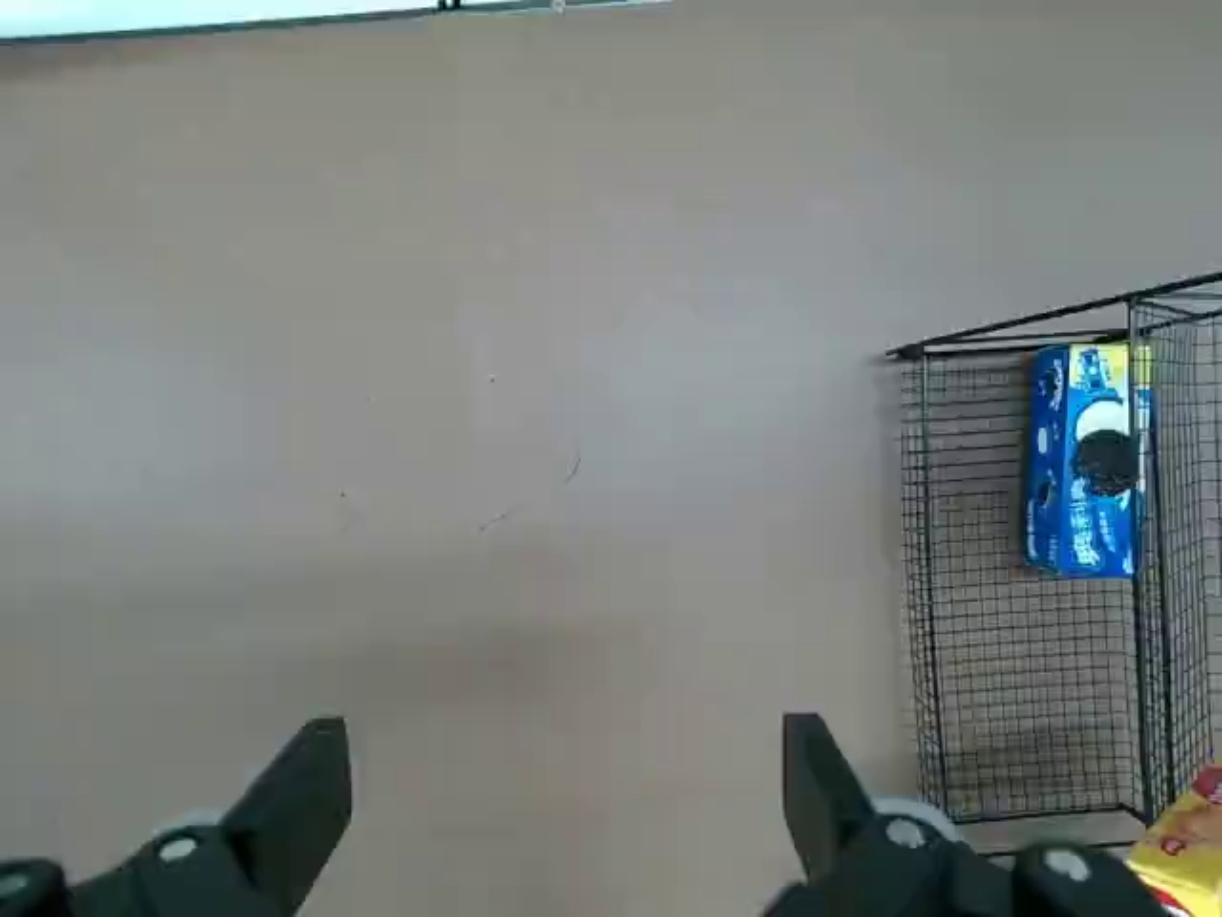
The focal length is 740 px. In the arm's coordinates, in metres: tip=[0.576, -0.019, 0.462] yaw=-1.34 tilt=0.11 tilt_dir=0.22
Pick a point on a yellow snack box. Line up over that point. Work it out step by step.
Yellow snack box: at (1177, 858)
Where the gripper would land: (605, 527)
Gap right in the image ≈ 0.285 m
Gap up in the image ≈ -0.145 m
Image right, in the arm's axes = (cos(yaw), sin(yaw)) = (cos(-1.34), sin(-1.34)) = (0.229, -0.973)
Image up, in the arm's axes = (-sin(yaw), cos(yaw)) = (0.973, 0.229)
Move = gap right × image right + gap up × image up = 0.285 × (0.229, -0.973) + (-0.145) × (0.973, 0.229) = (-0.076, -0.311) m
Goal = tip + move = (0.576, -0.019) + (-0.076, -0.311) = (0.500, -0.330) m
Distance to move = √((-0.076)² + (-0.311)²) = 0.320 m
Lined up to begin with (within 0.02 m)? 0.320 ≥ 0.02, so no
